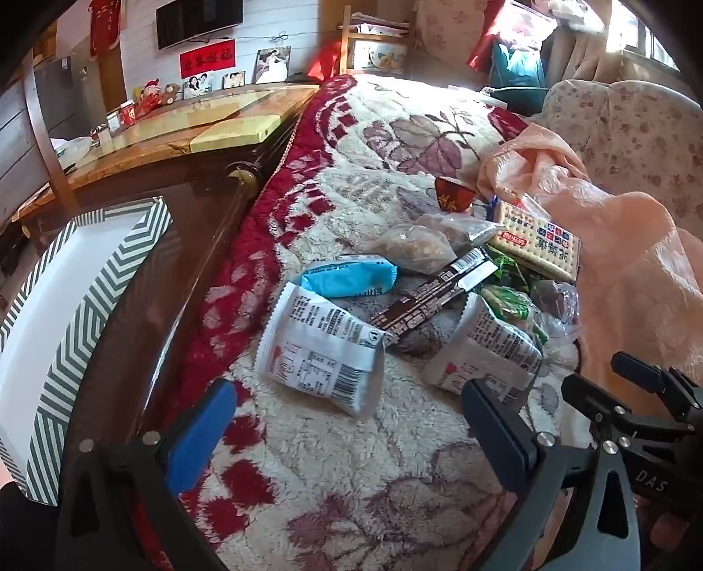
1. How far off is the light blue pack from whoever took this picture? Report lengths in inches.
7.2
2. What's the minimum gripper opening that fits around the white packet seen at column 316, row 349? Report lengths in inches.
2.0
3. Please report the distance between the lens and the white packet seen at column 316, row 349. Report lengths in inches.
6.0
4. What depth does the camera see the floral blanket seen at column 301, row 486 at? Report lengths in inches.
4.9
